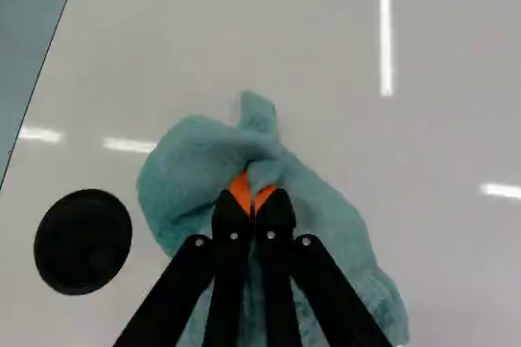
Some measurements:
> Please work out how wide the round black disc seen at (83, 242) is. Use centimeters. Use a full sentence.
A gripper closing on the round black disc seen at (83, 242) needs an opening of about 9.0cm.
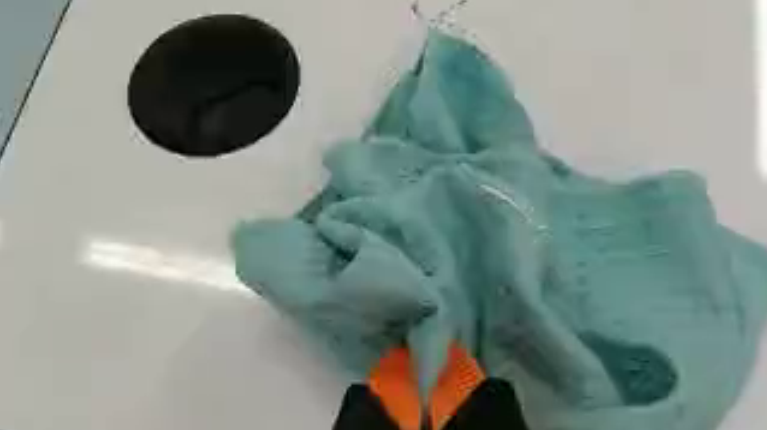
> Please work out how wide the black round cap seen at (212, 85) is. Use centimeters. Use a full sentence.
A gripper closing on the black round cap seen at (212, 85) needs an opening of about 8.9cm.
